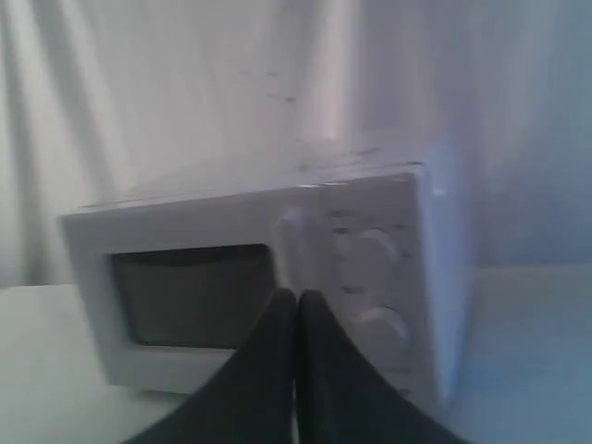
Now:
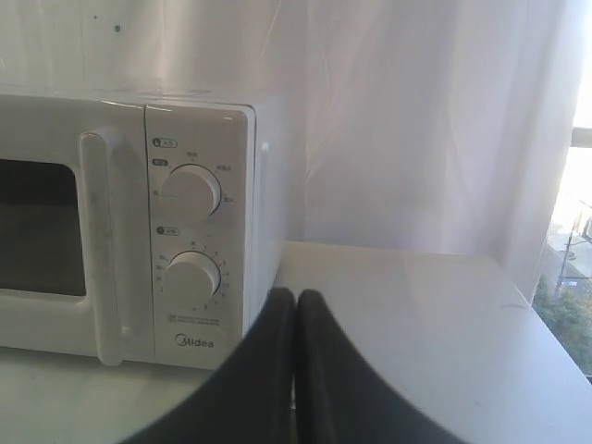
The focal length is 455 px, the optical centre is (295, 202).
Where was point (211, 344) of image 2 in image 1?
[408, 391]
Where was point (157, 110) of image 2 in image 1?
[336, 185]
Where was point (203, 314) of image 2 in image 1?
[397, 364]
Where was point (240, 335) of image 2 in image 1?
[437, 384]
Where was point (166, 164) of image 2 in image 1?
[346, 231]
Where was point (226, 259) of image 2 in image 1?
[411, 312]
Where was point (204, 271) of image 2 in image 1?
[393, 325]
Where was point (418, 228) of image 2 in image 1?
out of view
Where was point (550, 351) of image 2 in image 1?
out of view
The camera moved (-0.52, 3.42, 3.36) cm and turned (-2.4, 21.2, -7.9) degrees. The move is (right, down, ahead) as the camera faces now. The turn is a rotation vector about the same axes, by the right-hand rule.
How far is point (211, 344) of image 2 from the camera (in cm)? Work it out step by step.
In image 1: (408, 391)
Lens distortion: small
With the camera's turn undone = (408, 391) rotated by (2.4, -21.2, 7.9) degrees = (212, 369)
Shift in y = 369 - 344 = 25 px
Pixels from centre = 369 - 202 = 167 px
Depth = (focal length * move down - pixels from centre * move ahead) / shift = (455 * 3.42 - 167 * 3.36) / 25 = (1556.1 - 561.12) / 25 = 994.98 / 25 = 39.8 cm
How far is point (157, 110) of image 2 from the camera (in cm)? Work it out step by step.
In image 1: (336, 185)
Lens distortion: small
With the camera's turn undone = (336, 185) rotated by (2.4, -21.2, 7.9) degrees = (168, 159)
Shift in y = 159 - 110 = 49 px
Pixels from centre = 159 - 202 = -43 px
Depth = (focal length * move down - pixels from centre * move ahead) / shift = (455 * 3.42 - (-43) * 3.36) / 49 = (1556.1 - (-144.48)) / 49 = 1700.58 / 49 = 34.7 cm
